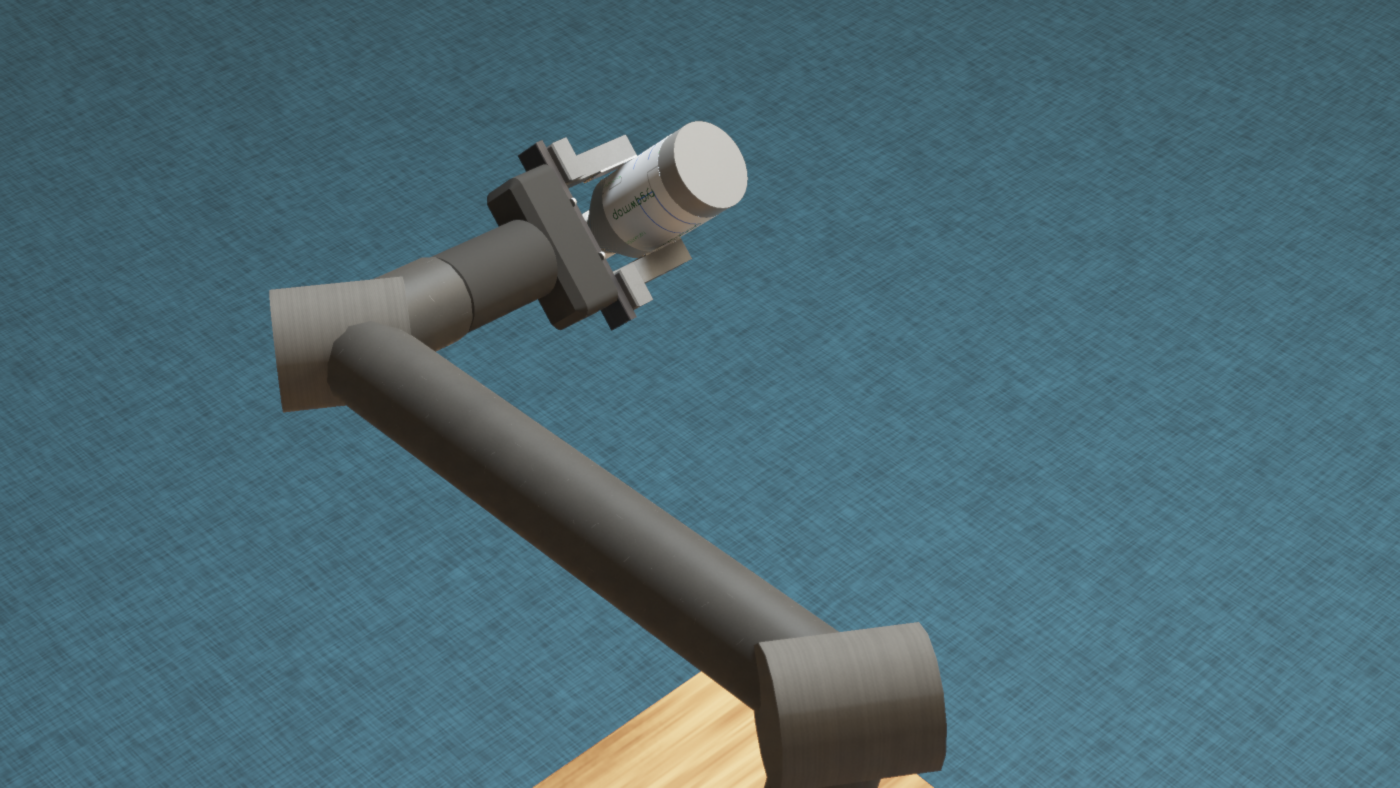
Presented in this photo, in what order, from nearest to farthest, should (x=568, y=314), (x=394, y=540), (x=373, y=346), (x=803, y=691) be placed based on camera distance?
1. (x=803, y=691)
2. (x=373, y=346)
3. (x=568, y=314)
4. (x=394, y=540)

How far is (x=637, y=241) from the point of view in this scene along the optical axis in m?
1.366

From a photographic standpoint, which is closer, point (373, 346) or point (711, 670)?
point (711, 670)

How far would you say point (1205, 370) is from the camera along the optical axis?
277.3cm

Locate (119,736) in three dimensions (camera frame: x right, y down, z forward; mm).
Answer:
(-568, 335, 2321)

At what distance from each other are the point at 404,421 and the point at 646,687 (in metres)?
1.279

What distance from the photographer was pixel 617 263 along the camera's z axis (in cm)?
291.0

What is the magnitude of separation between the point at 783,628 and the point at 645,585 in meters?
0.073

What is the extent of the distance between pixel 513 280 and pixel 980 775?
3.876 feet

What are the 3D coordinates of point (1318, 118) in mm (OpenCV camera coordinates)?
(828, -369, 3178)

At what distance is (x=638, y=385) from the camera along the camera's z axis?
2735mm

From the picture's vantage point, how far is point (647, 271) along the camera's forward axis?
1.346 metres

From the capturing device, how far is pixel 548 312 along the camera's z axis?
1.314 metres

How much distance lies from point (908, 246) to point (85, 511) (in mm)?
1046

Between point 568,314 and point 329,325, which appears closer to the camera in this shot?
point 329,325

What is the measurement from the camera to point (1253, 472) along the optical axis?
8.663 feet

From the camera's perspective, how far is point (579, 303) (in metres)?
1.299

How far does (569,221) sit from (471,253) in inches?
2.94

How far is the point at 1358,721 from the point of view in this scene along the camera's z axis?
93.04 inches

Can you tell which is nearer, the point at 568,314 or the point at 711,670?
the point at 711,670

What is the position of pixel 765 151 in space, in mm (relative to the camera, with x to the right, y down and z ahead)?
(86, -317, 3097)

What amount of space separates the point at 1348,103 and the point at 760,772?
2.041 m

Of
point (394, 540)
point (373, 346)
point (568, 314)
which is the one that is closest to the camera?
point (373, 346)
